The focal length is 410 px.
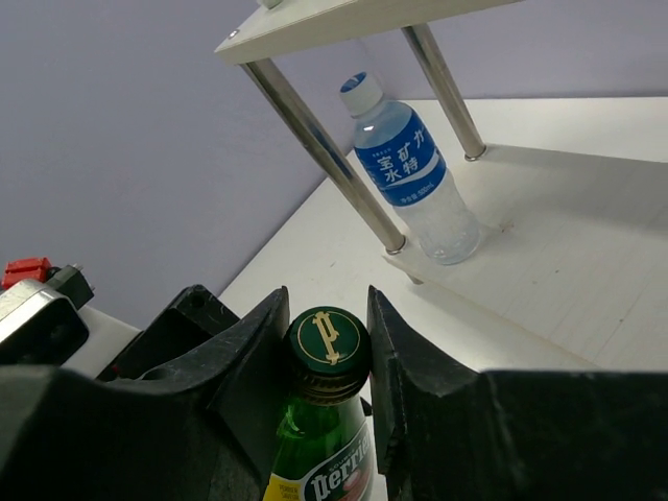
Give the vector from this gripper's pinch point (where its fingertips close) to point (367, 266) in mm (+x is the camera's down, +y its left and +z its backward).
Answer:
(9, -42, -459)

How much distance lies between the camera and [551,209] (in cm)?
39.7

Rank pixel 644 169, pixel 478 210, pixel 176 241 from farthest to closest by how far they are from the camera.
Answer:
pixel 176 241 → pixel 478 210 → pixel 644 169

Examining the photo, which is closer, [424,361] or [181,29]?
[424,361]

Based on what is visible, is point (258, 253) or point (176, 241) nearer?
point (176, 241)

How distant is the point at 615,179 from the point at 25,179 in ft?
2.47

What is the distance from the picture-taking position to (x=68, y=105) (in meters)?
0.60

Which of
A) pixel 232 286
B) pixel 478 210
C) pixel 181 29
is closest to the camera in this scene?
pixel 478 210

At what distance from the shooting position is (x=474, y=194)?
0.48m

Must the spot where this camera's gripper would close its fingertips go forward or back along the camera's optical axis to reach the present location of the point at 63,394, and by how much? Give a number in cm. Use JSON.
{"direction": "back", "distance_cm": 11.5}

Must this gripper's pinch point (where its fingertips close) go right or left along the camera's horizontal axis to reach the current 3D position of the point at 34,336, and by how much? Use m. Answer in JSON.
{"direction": "left", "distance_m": 0.139}

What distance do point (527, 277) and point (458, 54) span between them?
469 mm

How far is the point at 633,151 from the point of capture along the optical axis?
463 mm

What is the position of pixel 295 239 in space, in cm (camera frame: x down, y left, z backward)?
(-1.6, 8.9, -77.9)

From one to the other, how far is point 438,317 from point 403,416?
0.46m

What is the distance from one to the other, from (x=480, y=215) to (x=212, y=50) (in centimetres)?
53.2

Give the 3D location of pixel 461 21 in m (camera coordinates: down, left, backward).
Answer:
(-0.344, -0.180, -0.619)

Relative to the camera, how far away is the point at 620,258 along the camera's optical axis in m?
0.33

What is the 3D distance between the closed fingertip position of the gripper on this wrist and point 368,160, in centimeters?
22.2

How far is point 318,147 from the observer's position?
1.299ft

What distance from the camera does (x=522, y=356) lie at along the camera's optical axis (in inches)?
15.37

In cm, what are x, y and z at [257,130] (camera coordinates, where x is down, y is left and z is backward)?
(-21.9, 16.0, -76.9)

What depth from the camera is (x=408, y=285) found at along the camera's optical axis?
21.14 inches

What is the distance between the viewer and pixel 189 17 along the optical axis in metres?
0.66

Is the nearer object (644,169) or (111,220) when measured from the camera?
(644,169)

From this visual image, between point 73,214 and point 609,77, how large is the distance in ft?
2.61

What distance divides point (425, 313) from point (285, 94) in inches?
11.43
